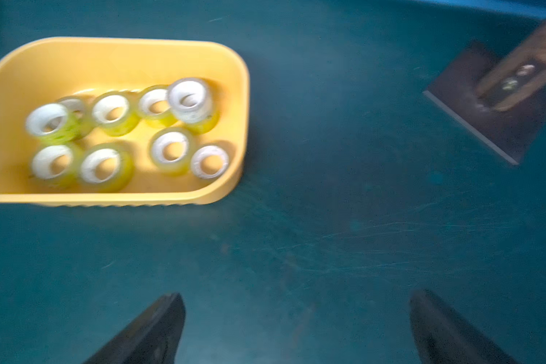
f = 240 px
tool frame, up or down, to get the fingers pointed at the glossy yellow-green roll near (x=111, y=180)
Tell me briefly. Shift down.
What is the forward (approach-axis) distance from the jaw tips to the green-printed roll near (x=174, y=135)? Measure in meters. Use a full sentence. The fingertips would come level with the green-printed roll near (x=174, y=135) after a forward move of 0.207m.
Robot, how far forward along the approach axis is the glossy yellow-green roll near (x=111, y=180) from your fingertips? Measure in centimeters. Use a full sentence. The approach-axis offset between the TCP and the glossy yellow-green roll near (x=111, y=180) is 16.0cm.
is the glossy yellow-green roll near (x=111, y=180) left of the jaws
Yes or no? yes
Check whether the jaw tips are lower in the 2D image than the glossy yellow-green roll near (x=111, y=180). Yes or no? Yes.
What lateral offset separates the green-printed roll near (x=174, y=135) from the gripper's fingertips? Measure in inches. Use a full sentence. The arm's lateral step to align the jaws with the green-printed roll near (x=174, y=135) is 5.3in to the left.
